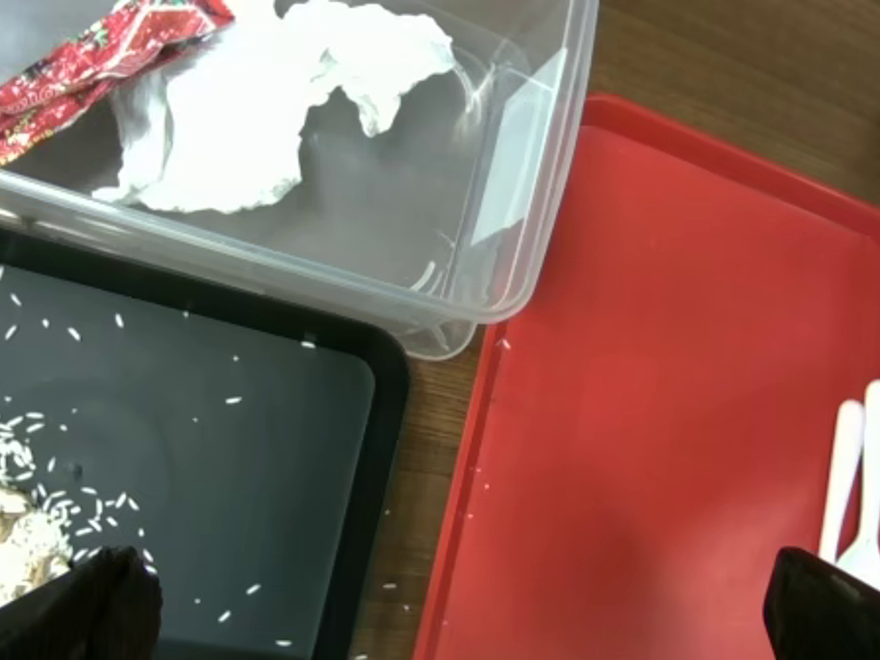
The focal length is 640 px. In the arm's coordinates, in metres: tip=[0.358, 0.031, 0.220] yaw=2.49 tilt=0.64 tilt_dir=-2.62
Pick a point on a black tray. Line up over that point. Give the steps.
Black tray: pixel (254, 474)
Spot straight below the gripper: (332, 479)
Error right in the image ≈ -0.037 m
Error up in the image ≈ 0.002 m
Image right, in the arm's axes = (cos(yaw), sin(yaw)) = (cos(2.49), sin(2.49)) = (-0.795, 0.606)
Image up, in the arm's axes = (-sin(yaw), cos(yaw)) = (-0.606, -0.795)
Move = error right × image right + error up × image up = -0.037 × (-0.795, 0.606) + 0.002 × (-0.606, -0.795) = (0.028, -0.024) m
New position = tip + move = (0.358, 0.031) + (0.028, -0.024) = (0.386, 0.007) m
Length of the move = √(0.028² + (-0.024)²) = 0.037 m
Already lined up (within 0.02 m)? 0.037 ≥ 0.02, so no
